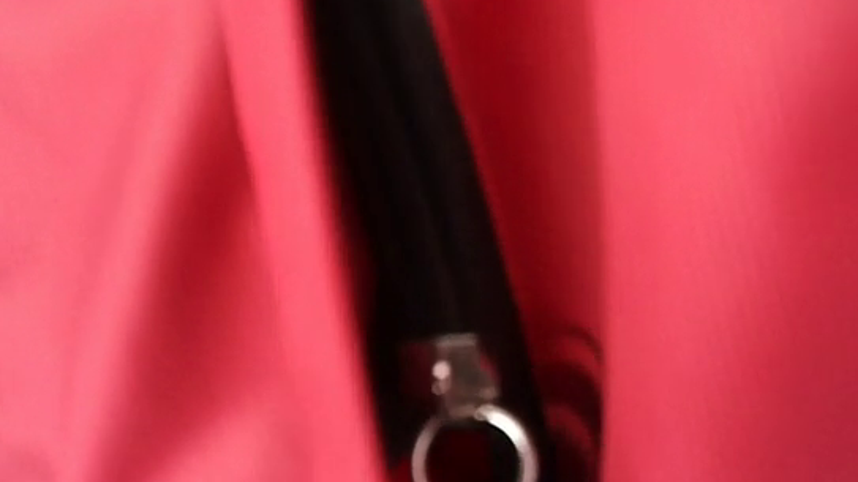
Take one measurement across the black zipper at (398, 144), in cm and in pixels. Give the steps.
Physical size: about 2.3 cm
Endpoints: (338, 160), (463, 128)
Size in pixels = sqrt((463 - 338)^2 + (160 - 128)^2) = 129 px
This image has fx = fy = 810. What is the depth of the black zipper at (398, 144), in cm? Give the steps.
Distance = focal length * physical size / size in pixels = 810 * 2.3 / 129 = 14.4 cm
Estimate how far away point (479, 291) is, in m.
0.136
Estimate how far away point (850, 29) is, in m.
0.119
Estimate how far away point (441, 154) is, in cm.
13.9
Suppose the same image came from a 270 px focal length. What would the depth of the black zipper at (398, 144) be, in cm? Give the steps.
Distance = focal length * physical size / size in pixels = 270 * 2.3 / 129 = 4.8 cm
